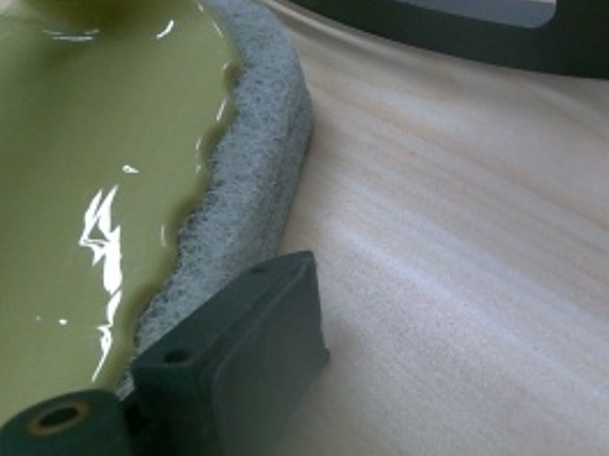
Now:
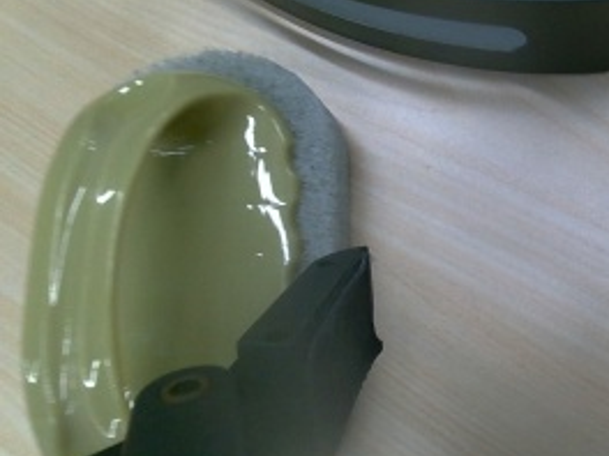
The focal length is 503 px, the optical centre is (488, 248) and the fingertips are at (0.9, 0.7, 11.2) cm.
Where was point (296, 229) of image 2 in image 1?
[209, 161]
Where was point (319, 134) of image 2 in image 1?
[278, 66]
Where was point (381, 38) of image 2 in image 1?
[382, 12]
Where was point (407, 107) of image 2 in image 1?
[396, 90]
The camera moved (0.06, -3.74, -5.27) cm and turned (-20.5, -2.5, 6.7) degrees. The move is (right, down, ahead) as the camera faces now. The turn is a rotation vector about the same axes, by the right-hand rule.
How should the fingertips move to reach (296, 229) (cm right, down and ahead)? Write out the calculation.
Match in image 1: (209, 161)
Lens distortion: small
With the camera's turn undone = (209, 161) rotated by (20.5, 2.5, -6.7) degrees = (185, -2)
Parallax in y = -2 - 229 = -231 px
Pixels from centre = -2 - 248 = -250 px
Depth = (focal length · move down - pixels from centre · move ahead) / parallax = (503 · (-3.74) - (-250) · (-5.27)) / (-231) = (-1881.22 - 1317.5) / (-231) = -3198.72 / (-231) = 13.8 cm
Right of the camera = (x - centre x) · depth / focal length = (296 - 488) · 13.8 / 503 = -5.3 cm
Down from the camera = (y - centre y) · depth / focal length = (229 - 248) · 13.8 / 503 = -0.5 cm
Offset = (right, down, depth) - fingertips = (-5.3, -0.5, 13.8) - (0.9, 0.7, 11.2) = (-6.2, -1.2, 2.6) cm
Between the fingers? no
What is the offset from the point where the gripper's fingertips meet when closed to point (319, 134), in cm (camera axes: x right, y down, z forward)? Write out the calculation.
Match in image 1: (278, 66)
Lens distortion: small
With the camera's turn undone = (278, 66) rotated by (20.5, 2.5, -6.7) degrees = (226, -139)
Parallax in y = -139 - 134 = -273 px
Pixels from centre = -139 - 248 = -387 px
Depth = (focal length · move down - pixels from centre · move ahead) / parallax = (503 · (-3.74) - (-387) · (-5.27)) / (-273) = (-1881.22 - 2039.49) / (-273) = -3920.71 / (-273) = 14.4 cm
Right of the camera = (x - centre x) · depth / focal length = (319 - 488) · 14.4 / 503 = -4.8 cm
Down from the camera = (y - centre y) · depth / focal length = (134 - 248) · 14.4 / 503 = -3.3 cm
Offset = (right, down, depth) - fingertips = (-4.8, -3.3, 14.4) - (0.9, 0.7, 11.2) = (-5.7, -4.0, 3.2) cm
Between the fingers? no
